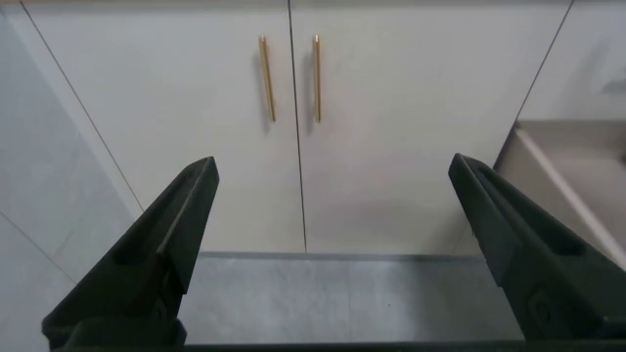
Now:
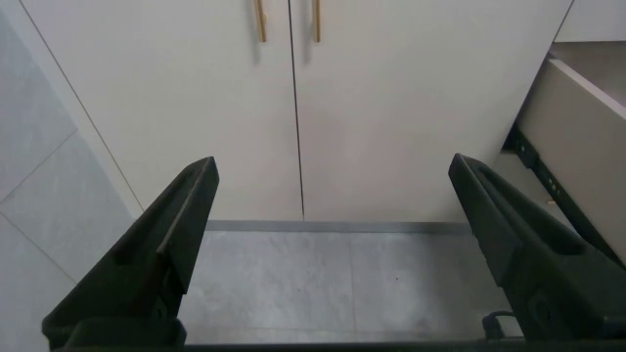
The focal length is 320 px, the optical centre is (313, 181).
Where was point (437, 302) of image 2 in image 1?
[425, 327]
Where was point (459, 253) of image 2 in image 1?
[446, 281]
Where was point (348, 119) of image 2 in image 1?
[345, 174]
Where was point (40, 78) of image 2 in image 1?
[82, 144]
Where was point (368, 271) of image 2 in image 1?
[364, 297]
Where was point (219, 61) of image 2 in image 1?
[234, 130]
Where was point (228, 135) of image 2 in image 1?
[240, 185]
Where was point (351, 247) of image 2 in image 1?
[349, 275]
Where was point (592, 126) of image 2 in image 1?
[546, 195]
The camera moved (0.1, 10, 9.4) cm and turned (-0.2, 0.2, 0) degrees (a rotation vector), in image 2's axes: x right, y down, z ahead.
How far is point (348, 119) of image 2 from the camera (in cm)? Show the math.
In image 1: (345, 174)
Lens distortion: small
Corrected for the turn = (345, 174) rotated by (0.2, -0.2, 0) degrees = (344, 173)
Disparity in y = 173 - 119 = 54 px
Pixels from centre = 173 - 181 = -8 px
Depth = (focal length * move down - pixels from centre * move ahead) / disparity = (320 * 10 - (-8) * 9.4) / 54 = (3200 - (-75.2)) / 54 = 3275.2 / 54 = 60.7 cm
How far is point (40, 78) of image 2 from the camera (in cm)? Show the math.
In image 1: (82, 144)
Lens distortion: small
Corrected for the turn = (82, 144) rotated by (0.2, -0.2, 0) degrees = (80, 143)
Disparity in y = 143 - 78 = 65 px
Pixels from centre = 143 - 181 = -38 px
Depth = (focal length * move down - pixels from centre * move ahead) / disparity = (320 * 10 - (-38) * 9.4) / 65 = (3200 - (-357.2)) / 65 = 3557.2 / 65 = 54.7 cm
